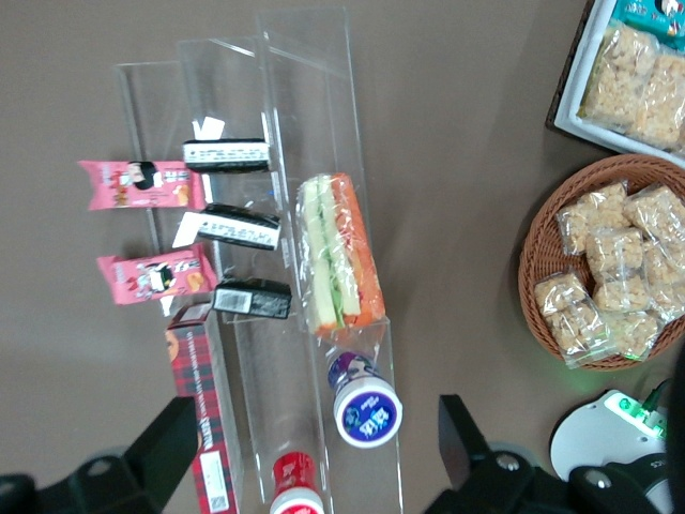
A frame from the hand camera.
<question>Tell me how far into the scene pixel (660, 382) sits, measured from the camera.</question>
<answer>Roughly 645 millimetres from the viewpoint.</answer>
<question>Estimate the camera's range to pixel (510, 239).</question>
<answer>572 millimetres or so.</answer>
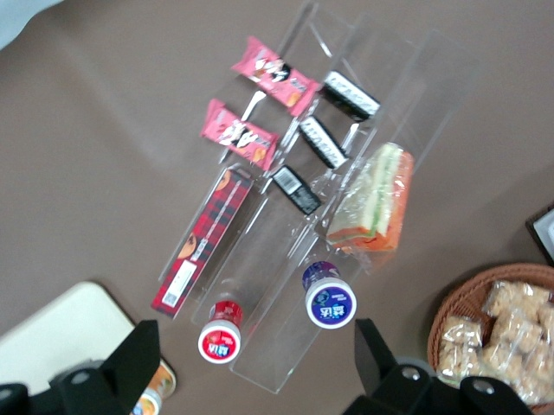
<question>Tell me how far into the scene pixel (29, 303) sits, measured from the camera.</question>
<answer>Roughly 600 millimetres from the viewpoint.</answer>
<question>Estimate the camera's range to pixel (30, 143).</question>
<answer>555 millimetres or so.</answer>
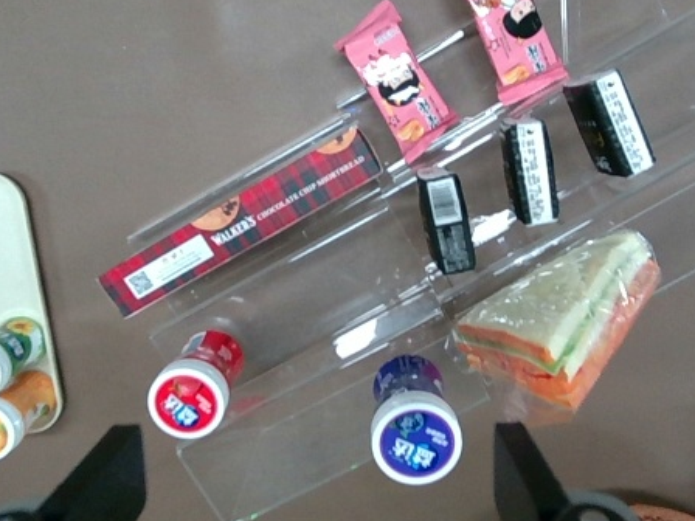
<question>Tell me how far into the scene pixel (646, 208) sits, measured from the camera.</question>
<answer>Roughly 557 millimetres from the viewpoint.</answer>
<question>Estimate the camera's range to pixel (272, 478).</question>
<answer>635 millimetres or so.</answer>
